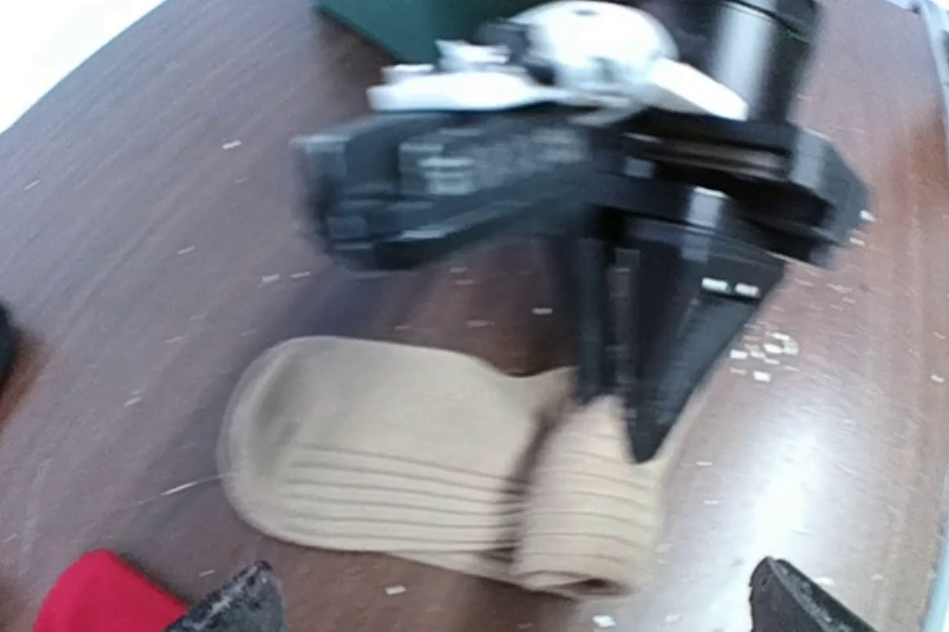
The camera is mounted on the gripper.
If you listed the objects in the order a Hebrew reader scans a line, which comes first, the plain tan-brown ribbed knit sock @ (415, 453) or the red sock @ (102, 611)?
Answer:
the plain tan-brown ribbed knit sock
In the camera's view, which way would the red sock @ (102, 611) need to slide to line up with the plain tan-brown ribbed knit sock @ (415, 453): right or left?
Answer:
right
